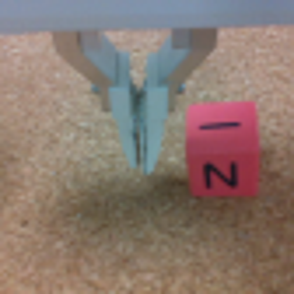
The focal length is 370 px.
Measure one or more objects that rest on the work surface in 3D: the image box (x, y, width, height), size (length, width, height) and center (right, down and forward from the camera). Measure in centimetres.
- red cube: [186, 102, 73, 94], [3.7, 3.5, 3.4], [4.0, 0.2, 19.2] cm

